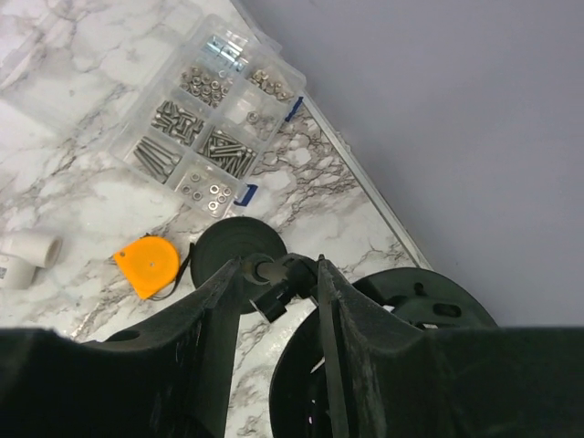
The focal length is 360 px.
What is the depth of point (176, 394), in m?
0.07
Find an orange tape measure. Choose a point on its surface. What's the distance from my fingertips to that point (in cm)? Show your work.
Where the fingertips would meet: at (279, 268), depth: about 14.9 cm
Orange tape measure: at (148, 265), depth: about 36.9 cm
Ahead = object depth - fingertip depth = 36.9 - 14.9 = 22.0 cm
Right of the fingertips: about -14.5 cm
Down from the fingertips: about 2.6 cm
Distance = sqrt(ahead^2 + right^2 + down^2) = sqrt(22.0^2 + (-14.5)^2 + 2.6^2) = 26.5 cm
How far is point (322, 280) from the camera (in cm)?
12.5
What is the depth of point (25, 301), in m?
0.35
